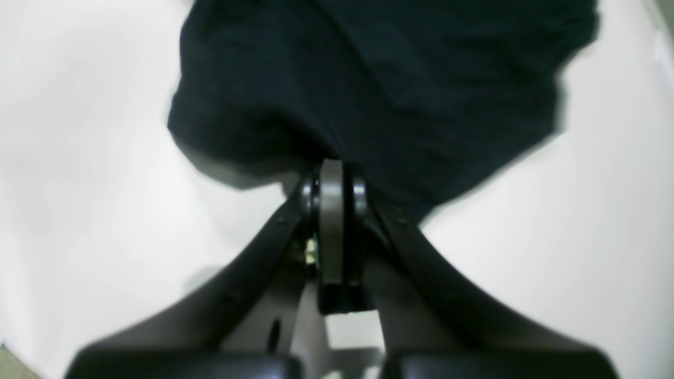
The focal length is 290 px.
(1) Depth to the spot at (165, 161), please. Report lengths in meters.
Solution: 0.166 m
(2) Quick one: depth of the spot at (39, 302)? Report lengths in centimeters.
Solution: 14.4 cm
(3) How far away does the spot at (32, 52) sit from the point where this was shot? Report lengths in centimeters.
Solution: 14.5 cm
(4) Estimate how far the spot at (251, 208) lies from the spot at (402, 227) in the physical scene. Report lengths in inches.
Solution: 4.8 in
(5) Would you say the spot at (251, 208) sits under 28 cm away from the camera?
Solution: Yep
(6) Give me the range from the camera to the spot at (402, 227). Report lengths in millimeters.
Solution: 80 mm
